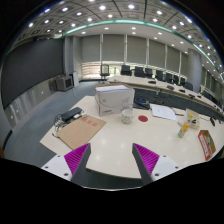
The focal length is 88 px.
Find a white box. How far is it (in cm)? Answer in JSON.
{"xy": [114, 98], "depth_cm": 69.2}
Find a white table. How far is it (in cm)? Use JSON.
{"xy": [115, 143], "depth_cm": 51.9}
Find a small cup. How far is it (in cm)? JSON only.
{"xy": [127, 116], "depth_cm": 63.4}
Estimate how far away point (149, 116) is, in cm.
76.9
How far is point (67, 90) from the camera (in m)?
3.576
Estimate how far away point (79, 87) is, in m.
3.908
